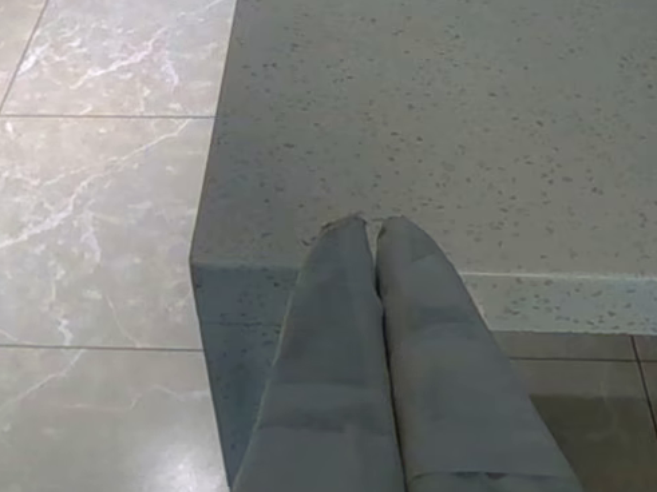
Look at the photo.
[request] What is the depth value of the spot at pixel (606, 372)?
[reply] About 53.5 in.
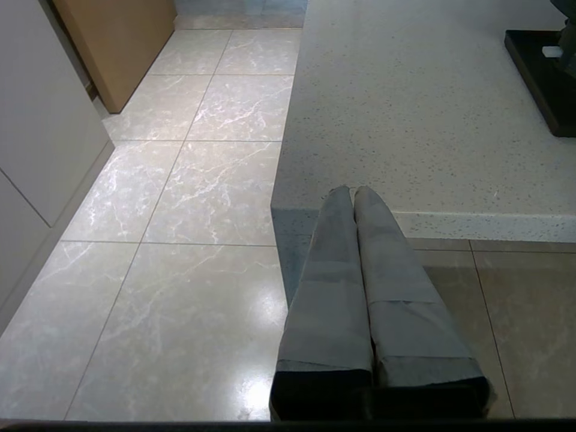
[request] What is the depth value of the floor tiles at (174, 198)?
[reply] About 63.3 in.
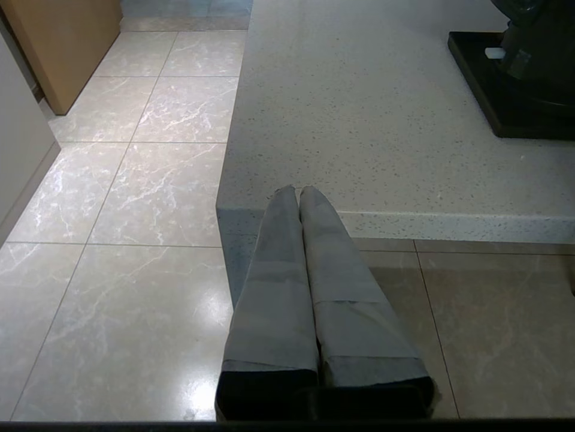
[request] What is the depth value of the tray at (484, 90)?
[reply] About 19.7 in.
